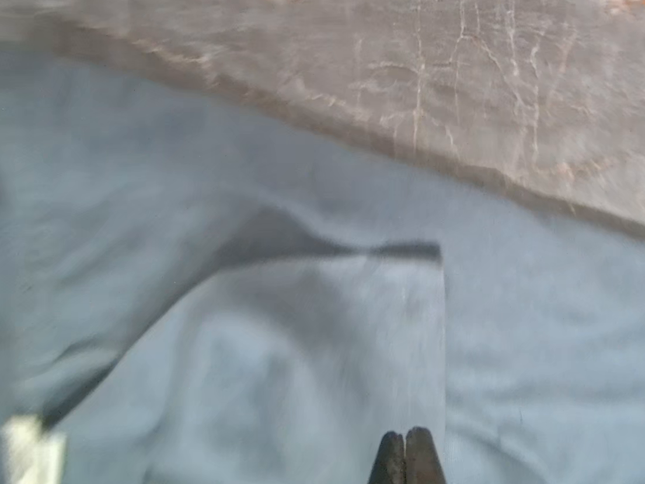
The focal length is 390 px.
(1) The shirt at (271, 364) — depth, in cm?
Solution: approximately 15.9 centimetres
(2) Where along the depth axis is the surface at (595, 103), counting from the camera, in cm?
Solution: approximately 13.3 centimetres
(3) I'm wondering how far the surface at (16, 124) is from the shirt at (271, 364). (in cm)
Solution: approximately 11.7 centimetres
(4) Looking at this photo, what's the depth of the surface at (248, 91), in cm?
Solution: approximately 14.9 centimetres
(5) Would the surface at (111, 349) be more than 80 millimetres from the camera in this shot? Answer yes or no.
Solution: yes
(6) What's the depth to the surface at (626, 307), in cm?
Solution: approximately 13.9 centimetres
